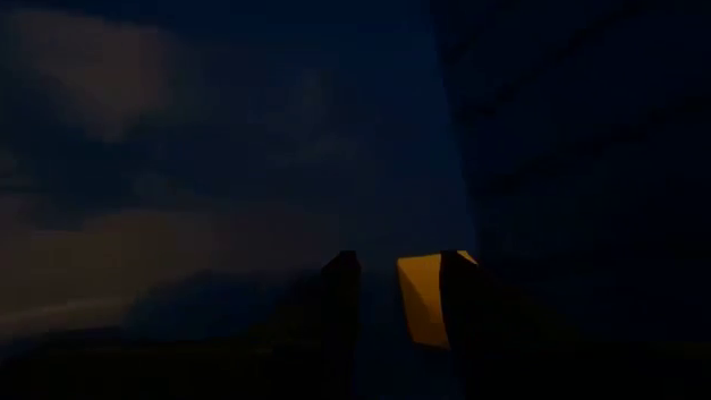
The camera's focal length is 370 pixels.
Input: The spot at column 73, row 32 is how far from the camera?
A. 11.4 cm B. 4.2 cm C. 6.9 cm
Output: A
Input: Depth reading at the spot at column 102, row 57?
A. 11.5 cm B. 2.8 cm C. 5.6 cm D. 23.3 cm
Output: A
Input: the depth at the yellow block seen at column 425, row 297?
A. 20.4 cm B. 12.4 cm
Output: B
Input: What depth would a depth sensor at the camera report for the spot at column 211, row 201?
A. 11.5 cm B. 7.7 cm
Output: A
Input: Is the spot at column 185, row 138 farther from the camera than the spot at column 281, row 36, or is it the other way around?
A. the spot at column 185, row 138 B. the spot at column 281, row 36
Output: B
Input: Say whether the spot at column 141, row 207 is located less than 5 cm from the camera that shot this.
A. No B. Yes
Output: A
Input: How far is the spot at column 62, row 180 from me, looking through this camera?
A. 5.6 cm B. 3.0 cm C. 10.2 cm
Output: C
